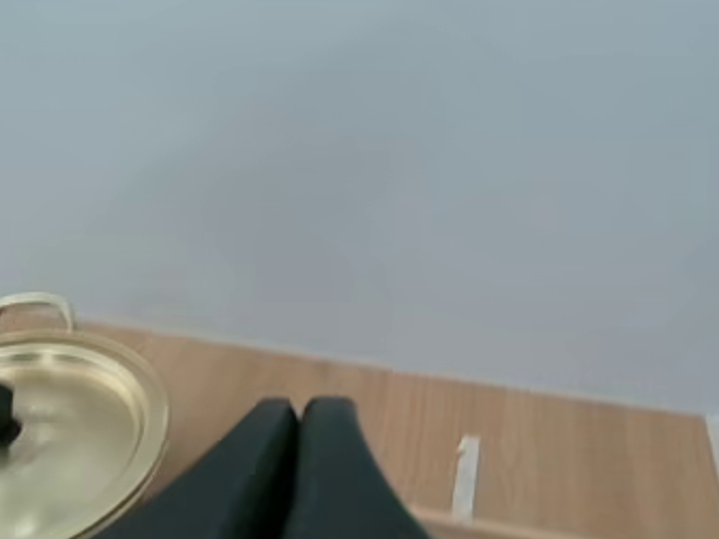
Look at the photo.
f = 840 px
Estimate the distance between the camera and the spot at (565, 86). The depth is 18.8in.
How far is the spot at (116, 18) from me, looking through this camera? Estimated at 20.3in.
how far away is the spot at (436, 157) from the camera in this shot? It's 20.4in away.
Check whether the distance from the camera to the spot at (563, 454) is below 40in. yes
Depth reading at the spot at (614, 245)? Its depth is about 20.6in.
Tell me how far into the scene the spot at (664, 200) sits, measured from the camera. Maybe 19.7in.
